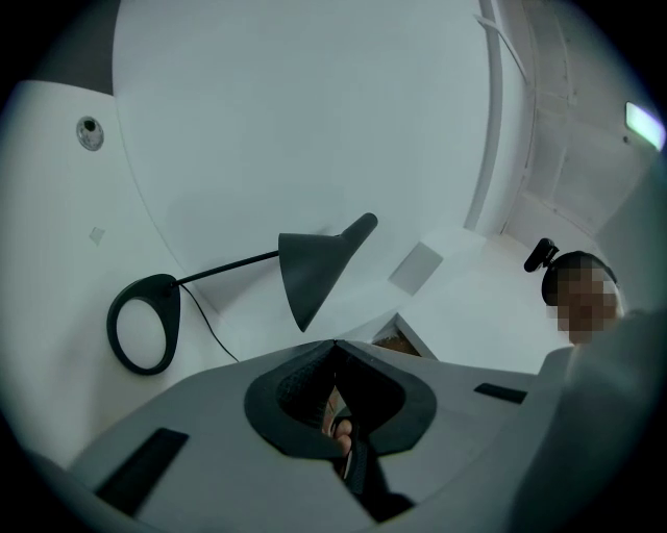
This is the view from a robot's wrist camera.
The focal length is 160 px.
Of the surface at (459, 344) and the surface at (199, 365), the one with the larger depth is the surface at (459, 344).
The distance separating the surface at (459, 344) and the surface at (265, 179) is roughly 79.7 centimeters.
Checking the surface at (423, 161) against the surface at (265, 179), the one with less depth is the surface at (265, 179).
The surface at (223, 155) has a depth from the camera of 22.6 centimeters.
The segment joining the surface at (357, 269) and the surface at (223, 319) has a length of 49.3 centimeters.
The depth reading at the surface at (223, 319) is 43.7 centimeters.
